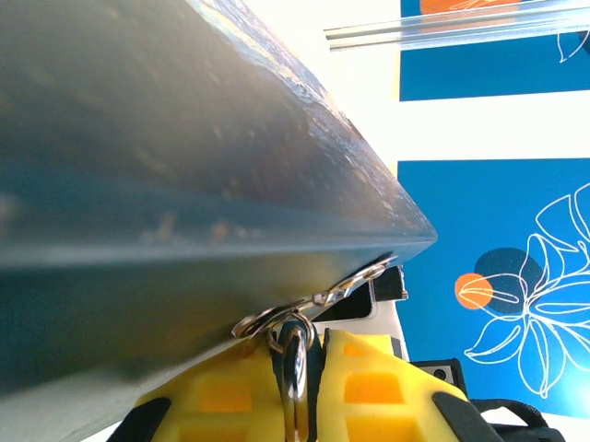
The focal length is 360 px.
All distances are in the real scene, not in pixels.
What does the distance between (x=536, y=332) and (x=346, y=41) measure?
0.61 metres

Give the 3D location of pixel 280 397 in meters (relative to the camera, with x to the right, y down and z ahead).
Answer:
(-0.003, 0.031, 0.063)

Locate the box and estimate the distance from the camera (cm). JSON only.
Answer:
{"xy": [184, 166], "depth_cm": 4.6}

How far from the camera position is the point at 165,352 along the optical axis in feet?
0.21

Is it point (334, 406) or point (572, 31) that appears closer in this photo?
point (334, 406)

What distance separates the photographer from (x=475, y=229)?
0.63 meters

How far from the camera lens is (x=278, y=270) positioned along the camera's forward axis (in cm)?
6.0

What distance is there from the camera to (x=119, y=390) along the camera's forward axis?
0.220 feet

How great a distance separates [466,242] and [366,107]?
311 millimetres

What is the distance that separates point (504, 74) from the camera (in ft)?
2.06

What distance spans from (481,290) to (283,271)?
2.143ft

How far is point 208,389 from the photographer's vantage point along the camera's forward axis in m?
0.07

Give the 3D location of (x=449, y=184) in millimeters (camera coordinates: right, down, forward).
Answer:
(275, -64, 645)

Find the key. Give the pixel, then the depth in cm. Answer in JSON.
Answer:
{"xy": [295, 373], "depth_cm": 6.7}

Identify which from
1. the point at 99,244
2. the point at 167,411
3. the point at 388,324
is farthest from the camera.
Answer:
the point at 388,324

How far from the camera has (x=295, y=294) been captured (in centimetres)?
7.9

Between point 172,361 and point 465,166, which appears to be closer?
point 172,361

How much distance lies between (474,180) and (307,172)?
0.64m

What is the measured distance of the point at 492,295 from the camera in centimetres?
61.3
